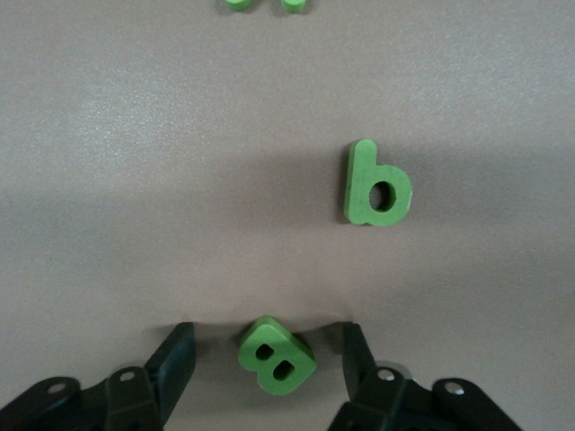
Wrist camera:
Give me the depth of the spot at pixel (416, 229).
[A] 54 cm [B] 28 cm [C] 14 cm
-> C
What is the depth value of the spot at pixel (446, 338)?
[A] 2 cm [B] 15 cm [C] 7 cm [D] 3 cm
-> B
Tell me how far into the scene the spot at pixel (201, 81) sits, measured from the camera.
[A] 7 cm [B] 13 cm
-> B
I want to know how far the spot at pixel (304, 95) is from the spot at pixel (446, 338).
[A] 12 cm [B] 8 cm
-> A
